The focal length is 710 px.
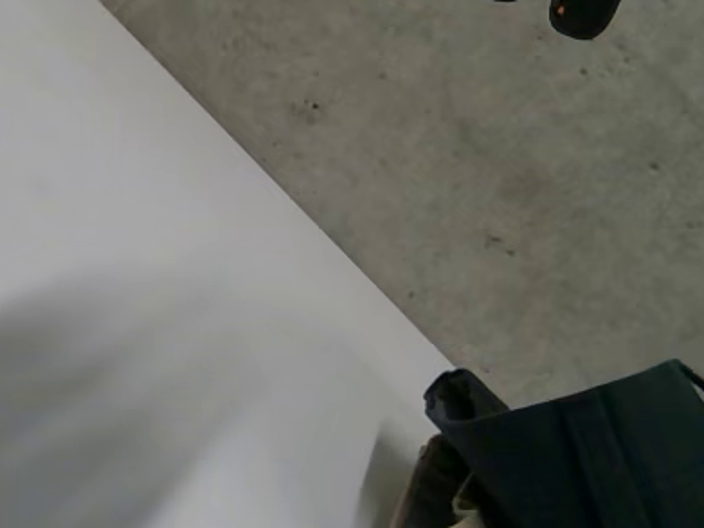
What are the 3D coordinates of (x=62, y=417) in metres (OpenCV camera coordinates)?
(-0.098, 0.052, 0.237)

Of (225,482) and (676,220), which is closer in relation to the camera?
(225,482)

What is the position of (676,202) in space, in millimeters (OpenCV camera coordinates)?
(272, -53, 622)

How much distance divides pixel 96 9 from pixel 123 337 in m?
0.444

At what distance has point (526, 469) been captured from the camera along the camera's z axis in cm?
26.1

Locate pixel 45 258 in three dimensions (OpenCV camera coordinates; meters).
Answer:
(-0.129, -0.002, 0.290)

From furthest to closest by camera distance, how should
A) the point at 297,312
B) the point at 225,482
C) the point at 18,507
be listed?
the point at 297,312 → the point at 225,482 → the point at 18,507

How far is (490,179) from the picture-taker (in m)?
0.640

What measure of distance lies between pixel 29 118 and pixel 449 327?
1.407 feet

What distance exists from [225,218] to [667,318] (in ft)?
1.303

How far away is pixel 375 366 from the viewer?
507 mm

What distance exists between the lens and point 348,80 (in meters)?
0.639

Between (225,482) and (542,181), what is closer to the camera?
(225,482)

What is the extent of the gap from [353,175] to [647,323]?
286 millimetres

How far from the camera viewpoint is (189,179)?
49.1cm

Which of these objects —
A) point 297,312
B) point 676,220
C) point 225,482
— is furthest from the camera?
point 676,220

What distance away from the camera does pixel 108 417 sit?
0.255 meters

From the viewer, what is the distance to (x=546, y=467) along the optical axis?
0.258m

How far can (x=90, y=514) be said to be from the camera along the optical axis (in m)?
0.219

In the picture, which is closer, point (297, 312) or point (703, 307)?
point (297, 312)

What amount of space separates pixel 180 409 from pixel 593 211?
452mm

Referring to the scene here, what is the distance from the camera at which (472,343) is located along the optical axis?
675mm

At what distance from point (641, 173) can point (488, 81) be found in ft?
0.492
